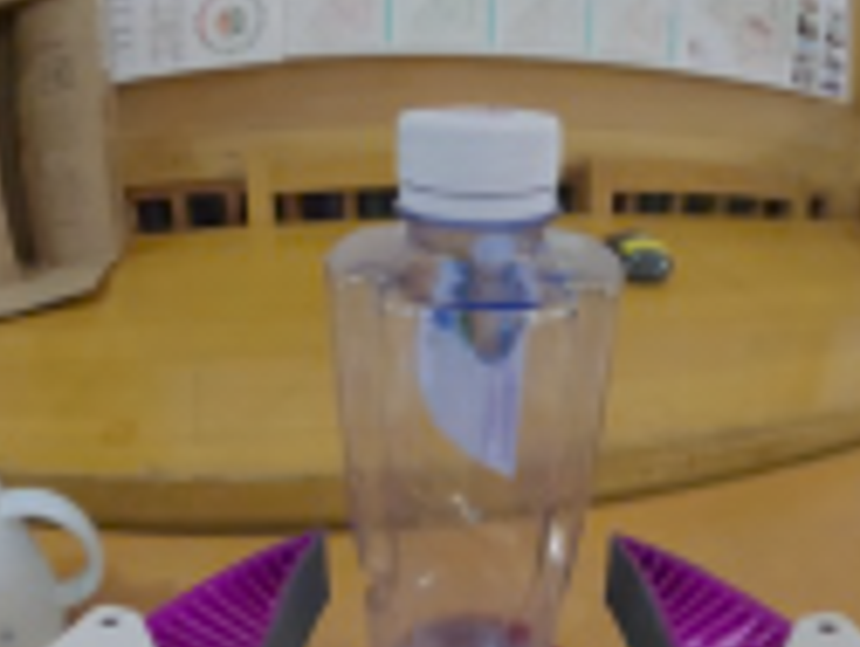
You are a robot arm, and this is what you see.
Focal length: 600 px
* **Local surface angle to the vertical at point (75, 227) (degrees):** 3 deg
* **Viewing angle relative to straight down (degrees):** 63 deg
